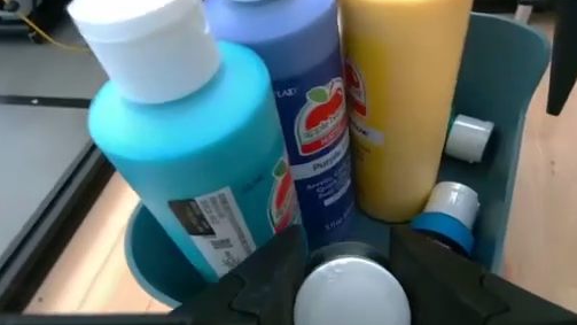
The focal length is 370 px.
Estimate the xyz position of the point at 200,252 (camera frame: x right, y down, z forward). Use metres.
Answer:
(-0.028, 0.029, 0.121)

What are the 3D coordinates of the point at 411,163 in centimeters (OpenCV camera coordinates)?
(6.0, 0.1, 17.7)

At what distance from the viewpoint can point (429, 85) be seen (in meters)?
0.143

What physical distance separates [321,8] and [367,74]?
3.4 centimetres

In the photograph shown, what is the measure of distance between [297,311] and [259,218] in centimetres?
3.8

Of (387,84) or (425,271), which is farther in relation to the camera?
(387,84)

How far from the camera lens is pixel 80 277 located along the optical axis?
23.4 centimetres

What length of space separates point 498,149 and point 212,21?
0.573ft

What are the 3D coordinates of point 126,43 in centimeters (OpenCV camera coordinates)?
(-3.4, -2.5, 8.1)

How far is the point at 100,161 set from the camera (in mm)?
286

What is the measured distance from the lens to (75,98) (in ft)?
6.405

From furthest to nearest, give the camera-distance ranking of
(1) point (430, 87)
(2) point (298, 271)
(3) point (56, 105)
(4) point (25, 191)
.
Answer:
(3) point (56, 105), (4) point (25, 191), (1) point (430, 87), (2) point (298, 271)

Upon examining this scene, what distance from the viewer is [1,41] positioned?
2.487 metres

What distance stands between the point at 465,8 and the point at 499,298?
106 mm

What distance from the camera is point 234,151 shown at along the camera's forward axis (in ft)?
0.315

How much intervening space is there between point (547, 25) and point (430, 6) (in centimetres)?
27.2

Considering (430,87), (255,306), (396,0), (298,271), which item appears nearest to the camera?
(255,306)

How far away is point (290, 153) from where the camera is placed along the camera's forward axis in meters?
0.152

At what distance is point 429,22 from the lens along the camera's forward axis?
0.124 meters

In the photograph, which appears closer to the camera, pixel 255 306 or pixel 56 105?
pixel 255 306

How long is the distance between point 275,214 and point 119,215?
7.07 inches

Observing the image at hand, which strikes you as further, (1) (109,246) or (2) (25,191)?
(2) (25,191)

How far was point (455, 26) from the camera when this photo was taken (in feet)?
0.425
